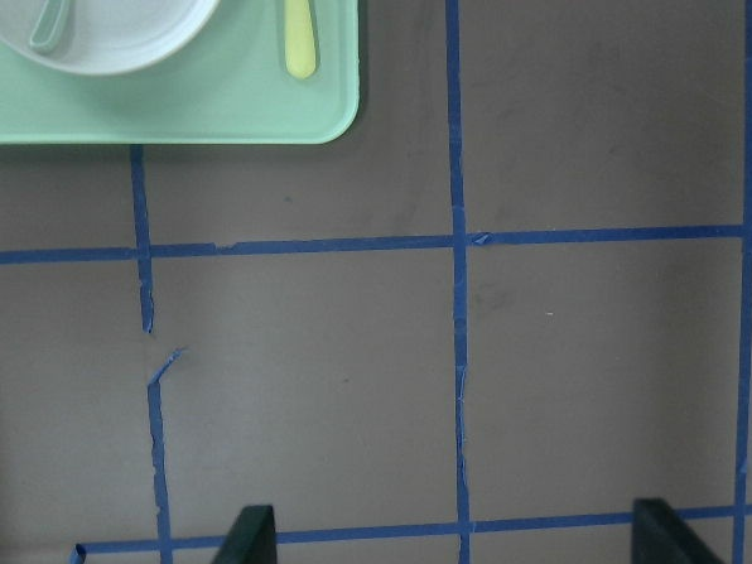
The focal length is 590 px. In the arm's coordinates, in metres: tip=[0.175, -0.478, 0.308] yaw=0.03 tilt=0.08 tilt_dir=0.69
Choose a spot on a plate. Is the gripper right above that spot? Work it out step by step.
Plate: pixel (110, 37)
Spot straight below the gripper: (401, 355)
Error right in the image ≈ -0.211 m
Error up in the image ≈ 0.243 m
Image right, in the arm's axes = (cos(yaw), sin(yaw)) = (cos(0.03), sin(0.03)) = (1.000, 0.030)
Image up, in the arm's axes = (-sin(yaw), cos(yaw)) = (-0.030, 1.000)
Move = error right * image right + error up * image up = -0.211 * (1.000, 0.030) + 0.243 * (-0.030, 1.000) = (-0.218, 0.237) m
Target = tip + move = (0.175, -0.478) + (-0.218, 0.237) = (-0.043, -0.241) m
Distance to move = sqrt((-0.218)^2 + 0.237^2) = 0.322 m
Lined up (within 0.02 m)? 0.322 >= 0.02, so no
